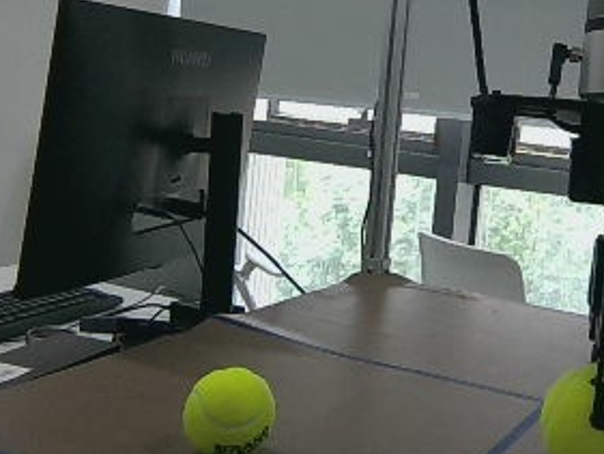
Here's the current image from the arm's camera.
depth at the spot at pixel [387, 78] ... 142.5 cm
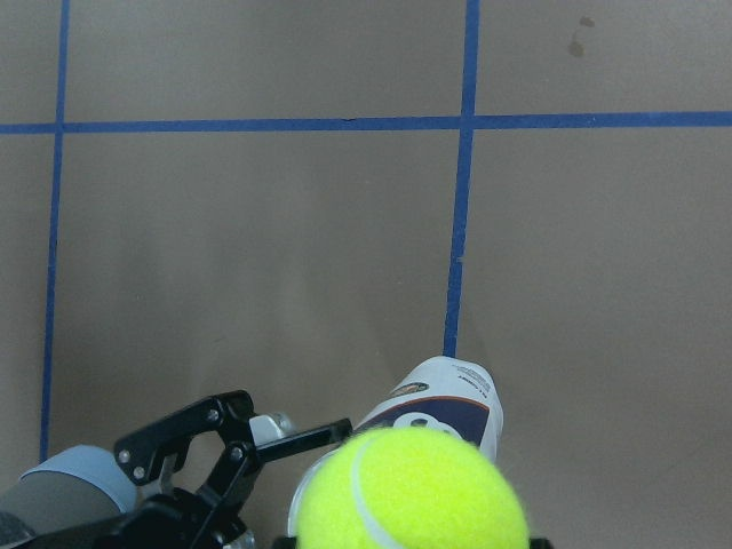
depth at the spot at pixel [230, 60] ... 45.9 cm
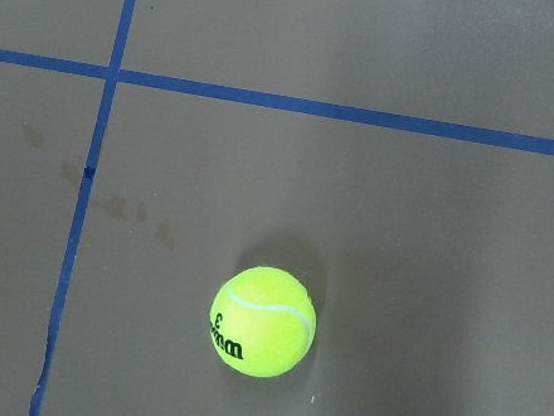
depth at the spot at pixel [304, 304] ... 36.7 cm
